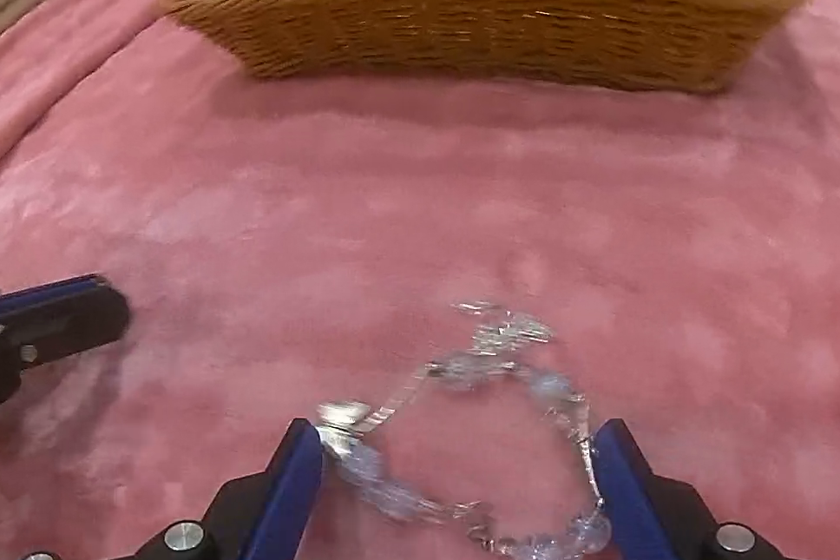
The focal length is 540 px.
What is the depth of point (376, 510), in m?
0.114
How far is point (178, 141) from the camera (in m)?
0.220
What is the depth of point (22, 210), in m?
0.212
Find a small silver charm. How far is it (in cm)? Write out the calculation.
Pixel: (501, 339)
Edge pixels: (401, 521), (580, 391)
Apparent size = √((580 - 401)² + (521 - 391)²) = 221 px
Physical size ≈ 5.2 cm
Depth = focal length · physical size / apparent size = 540 · 5.2 / 221 = 12.7 cm
